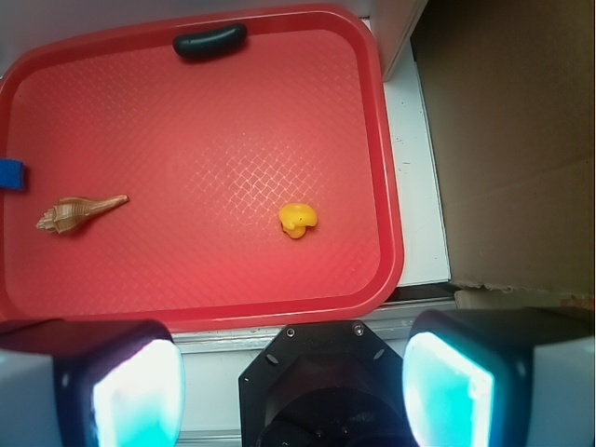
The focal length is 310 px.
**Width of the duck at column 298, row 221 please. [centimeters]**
roughly 3.4 centimeters

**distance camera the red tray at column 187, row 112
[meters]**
roughly 0.307 meters

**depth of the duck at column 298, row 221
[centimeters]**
roughly 28.1 centimeters

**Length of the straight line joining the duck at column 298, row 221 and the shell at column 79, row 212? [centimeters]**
roughly 20.9 centimeters

